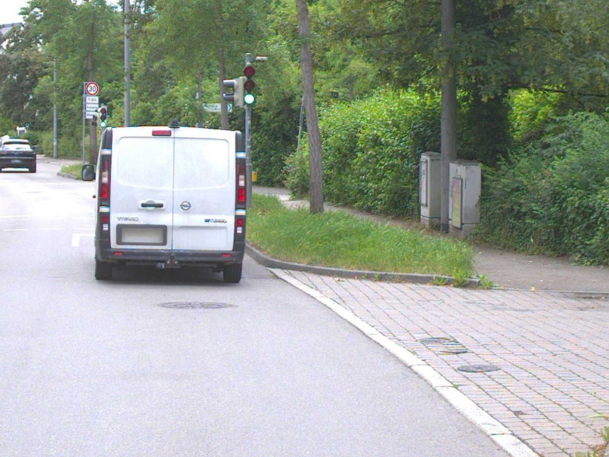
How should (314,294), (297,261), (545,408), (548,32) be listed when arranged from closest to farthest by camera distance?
(545,408) → (314,294) → (297,261) → (548,32)

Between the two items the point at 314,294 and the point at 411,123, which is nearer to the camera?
the point at 314,294

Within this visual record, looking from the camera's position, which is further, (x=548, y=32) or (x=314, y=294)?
(x=548, y=32)

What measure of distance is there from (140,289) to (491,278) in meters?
4.52

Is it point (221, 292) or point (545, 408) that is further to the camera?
point (221, 292)

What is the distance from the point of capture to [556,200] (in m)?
26.7

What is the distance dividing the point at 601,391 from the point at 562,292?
934cm

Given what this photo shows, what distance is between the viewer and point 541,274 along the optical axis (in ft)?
75.2

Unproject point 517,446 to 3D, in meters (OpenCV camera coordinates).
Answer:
(1.16, 1.18, 9.59)

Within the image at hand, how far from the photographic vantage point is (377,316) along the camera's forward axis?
17.4 m

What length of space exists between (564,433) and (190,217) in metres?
11.1

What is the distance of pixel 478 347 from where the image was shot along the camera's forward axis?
1470cm

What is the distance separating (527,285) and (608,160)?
15.2 ft

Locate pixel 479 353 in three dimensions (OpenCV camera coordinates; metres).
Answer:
(1.42, 1.01, 14.25)

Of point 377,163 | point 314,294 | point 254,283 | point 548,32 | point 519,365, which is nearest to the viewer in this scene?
point 519,365

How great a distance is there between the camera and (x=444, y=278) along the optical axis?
21837 mm

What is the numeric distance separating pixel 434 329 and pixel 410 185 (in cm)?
2115

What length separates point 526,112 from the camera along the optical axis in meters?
36.4

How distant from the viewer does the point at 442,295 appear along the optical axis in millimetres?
19886

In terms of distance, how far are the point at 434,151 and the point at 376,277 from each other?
12.6 m

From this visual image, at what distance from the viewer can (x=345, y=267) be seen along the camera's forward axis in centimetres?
2319

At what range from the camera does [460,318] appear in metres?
17.2

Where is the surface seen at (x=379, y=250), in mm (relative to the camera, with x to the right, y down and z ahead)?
(986, 291, 22923)
